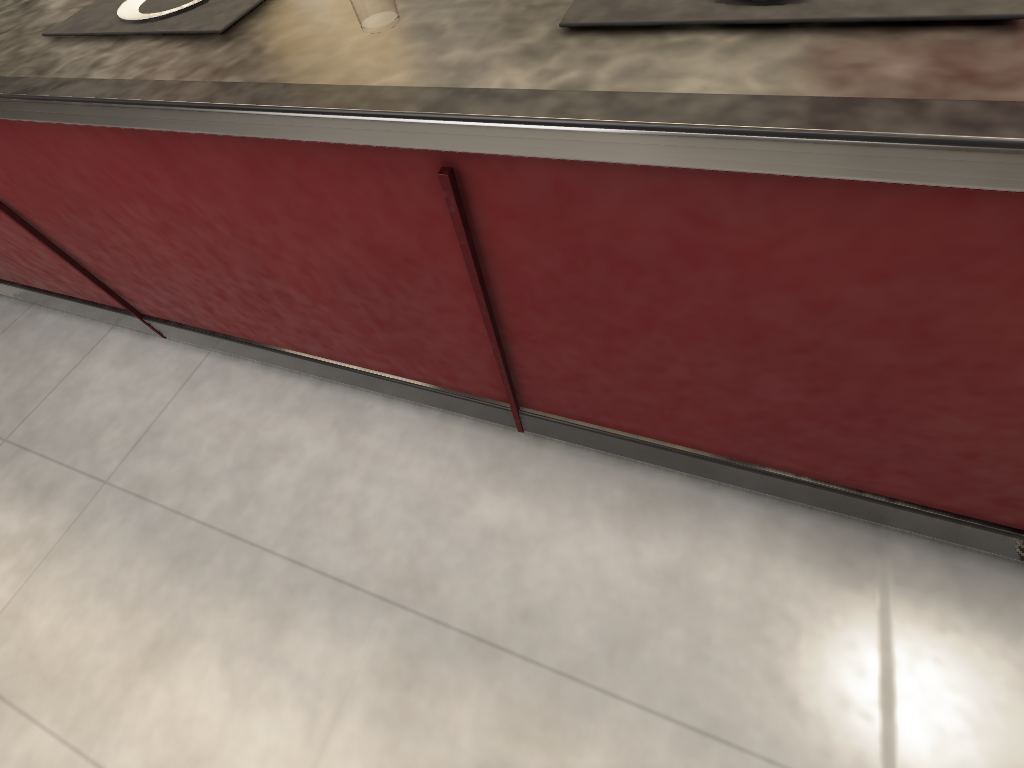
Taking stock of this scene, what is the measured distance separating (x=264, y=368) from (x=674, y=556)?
162.5cm

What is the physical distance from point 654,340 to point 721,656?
807 millimetres

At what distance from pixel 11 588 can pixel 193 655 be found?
29.66 inches

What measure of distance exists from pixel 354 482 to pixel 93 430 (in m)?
1.157

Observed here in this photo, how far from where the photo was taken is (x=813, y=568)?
3.887 feet

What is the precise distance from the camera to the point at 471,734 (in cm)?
110.8

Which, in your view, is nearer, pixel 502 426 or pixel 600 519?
pixel 600 519

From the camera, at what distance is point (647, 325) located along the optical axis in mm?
870

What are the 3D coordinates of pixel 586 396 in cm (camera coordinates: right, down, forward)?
(18.9, 3.2, 117.5)

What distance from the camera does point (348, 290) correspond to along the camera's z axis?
3.741 ft

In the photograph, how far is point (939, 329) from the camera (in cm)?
66.3

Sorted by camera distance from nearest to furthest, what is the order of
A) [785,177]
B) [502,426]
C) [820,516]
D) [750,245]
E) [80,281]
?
1. [785,177]
2. [750,245]
3. [820,516]
4. [502,426]
5. [80,281]

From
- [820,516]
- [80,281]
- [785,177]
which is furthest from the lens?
[80,281]

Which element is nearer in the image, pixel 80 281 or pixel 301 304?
pixel 301 304

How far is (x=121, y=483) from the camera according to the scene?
1.644 meters

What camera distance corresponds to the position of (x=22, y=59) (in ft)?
3.240

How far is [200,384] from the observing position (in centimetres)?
183.9

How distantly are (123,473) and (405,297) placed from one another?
1.396 metres

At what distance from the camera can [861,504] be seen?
1114 mm

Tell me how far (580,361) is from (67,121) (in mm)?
1107

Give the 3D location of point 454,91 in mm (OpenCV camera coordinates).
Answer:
(-77, -393, 620)

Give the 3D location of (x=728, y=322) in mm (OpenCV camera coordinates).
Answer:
(372, -106, 793)

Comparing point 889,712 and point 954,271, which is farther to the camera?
point 889,712
